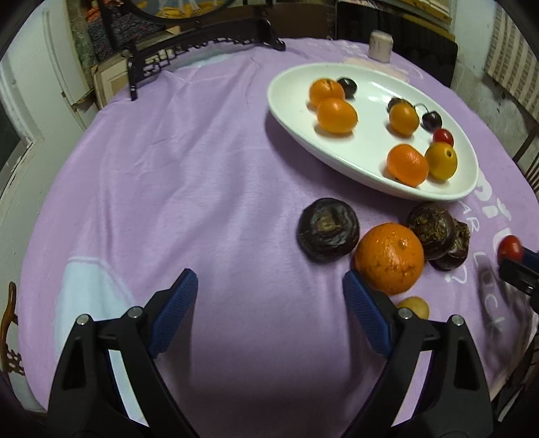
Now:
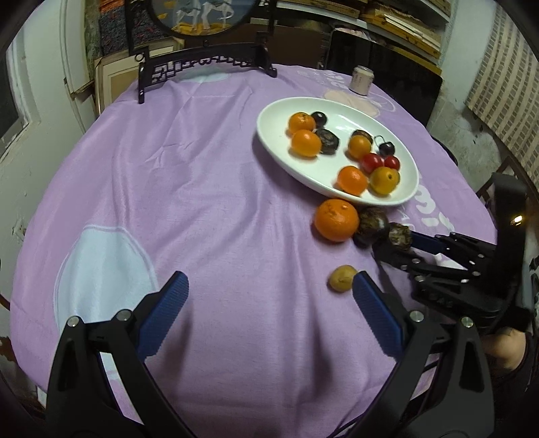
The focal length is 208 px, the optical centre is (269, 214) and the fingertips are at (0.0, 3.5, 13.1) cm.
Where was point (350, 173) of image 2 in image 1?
[405, 154]
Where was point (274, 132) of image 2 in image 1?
[292, 106]
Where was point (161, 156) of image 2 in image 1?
[150, 157]
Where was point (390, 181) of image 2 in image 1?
[450, 160]
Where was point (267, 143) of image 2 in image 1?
[285, 120]
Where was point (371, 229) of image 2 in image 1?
[435, 242]
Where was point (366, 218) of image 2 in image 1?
[426, 223]
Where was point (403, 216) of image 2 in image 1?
[464, 208]
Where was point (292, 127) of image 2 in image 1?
[315, 97]
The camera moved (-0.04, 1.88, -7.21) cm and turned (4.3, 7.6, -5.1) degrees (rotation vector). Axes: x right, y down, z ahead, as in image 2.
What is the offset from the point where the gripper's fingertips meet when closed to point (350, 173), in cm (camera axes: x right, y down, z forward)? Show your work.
In image 1: (405, 154)
Lens distortion: too large to triangulate
Depth ≈ 22.0 cm
Right of the camera ≈ 9.2 cm
Down from the camera ≈ -4.6 cm
Offset = (right, down, depth) − fingertips = (9.2, -4.6, 22.0) − (0.0, 3.5, 13.1) = (9.2, -8.1, 8.9) cm
Is that point where the fingertips would close? no
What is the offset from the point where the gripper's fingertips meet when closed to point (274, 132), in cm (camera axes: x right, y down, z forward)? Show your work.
In image 1: (292, 106)
Lens distortion: too large to triangulate
Depth ≈ 28.8 cm
Right of the camera ≈ 0.7 cm
Down from the camera ≈ -12.0 cm
Offset = (right, down, depth) − fingertips = (0.7, -12.0, 28.8) − (0.0, 3.5, 13.1) = (0.7, -15.5, 15.7) cm
Is that point where the fingertips would close? no
